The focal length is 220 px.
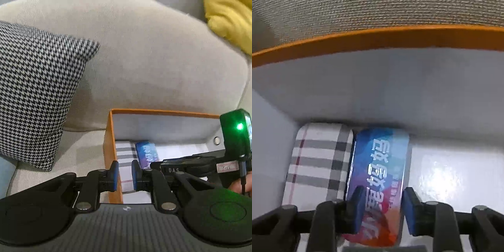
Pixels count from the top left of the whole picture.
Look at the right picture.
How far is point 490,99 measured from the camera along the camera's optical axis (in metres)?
0.137

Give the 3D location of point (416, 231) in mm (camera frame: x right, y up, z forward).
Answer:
(16, -45, 87)

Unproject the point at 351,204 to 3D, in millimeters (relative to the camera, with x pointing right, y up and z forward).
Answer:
(-13, -37, 100)

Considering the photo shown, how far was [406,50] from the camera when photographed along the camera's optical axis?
121mm

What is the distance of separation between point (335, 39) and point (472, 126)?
12.2 centimetres

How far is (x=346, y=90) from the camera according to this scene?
16.6 centimetres

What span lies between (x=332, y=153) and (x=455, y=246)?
0.150 meters

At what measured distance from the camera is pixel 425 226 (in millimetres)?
87

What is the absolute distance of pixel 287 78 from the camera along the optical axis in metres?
0.166

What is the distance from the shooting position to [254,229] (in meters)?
0.066

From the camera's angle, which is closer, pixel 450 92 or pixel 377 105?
pixel 450 92

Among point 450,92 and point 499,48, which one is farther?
point 450,92

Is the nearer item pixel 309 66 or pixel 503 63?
pixel 503 63

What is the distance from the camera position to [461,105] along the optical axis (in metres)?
0.152

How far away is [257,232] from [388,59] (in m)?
0.113

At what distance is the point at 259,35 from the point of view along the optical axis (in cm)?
23.6

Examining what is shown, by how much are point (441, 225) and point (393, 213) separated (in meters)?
0.074
